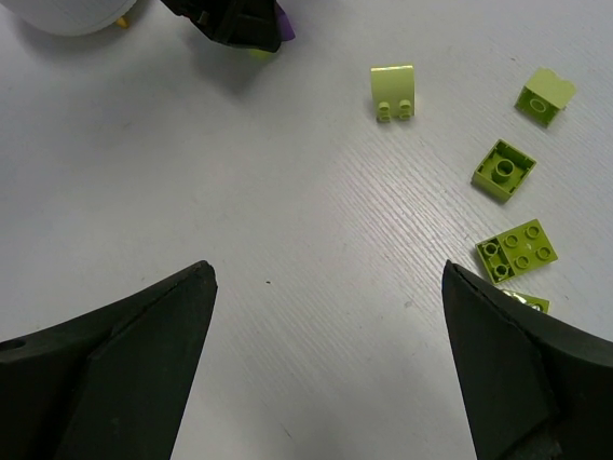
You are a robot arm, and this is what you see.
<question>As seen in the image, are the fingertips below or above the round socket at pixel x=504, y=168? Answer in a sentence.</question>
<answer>The fingertips appear below the round socket at pixel x=504, y=168 in the image.</answer>
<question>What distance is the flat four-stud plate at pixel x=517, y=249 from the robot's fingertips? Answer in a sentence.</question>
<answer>The distance from the fingertips to the flat four-stud plate at pixel x=517, y=249 is 19.4 centimeters.</answer>
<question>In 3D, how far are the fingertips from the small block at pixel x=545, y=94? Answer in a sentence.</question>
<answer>From the fingertips, the distance to the small block at pixel x=545, y=94 comes to 24.3 centimeters.</answer>
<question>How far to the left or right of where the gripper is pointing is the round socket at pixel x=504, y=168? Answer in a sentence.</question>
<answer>Measured sideways from the fingers, the position of the round socket at pixel x=504, y=168 is 12.5 centimeters to the right.</answer>
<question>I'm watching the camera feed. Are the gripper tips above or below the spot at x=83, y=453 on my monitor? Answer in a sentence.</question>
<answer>In the picture, the gripper tips are above the spot at x=83, y=453.</answer>
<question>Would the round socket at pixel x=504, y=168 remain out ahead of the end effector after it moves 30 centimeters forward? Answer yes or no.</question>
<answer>No</answer>
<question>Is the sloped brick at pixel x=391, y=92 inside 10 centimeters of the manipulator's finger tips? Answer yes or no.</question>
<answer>No</answer>
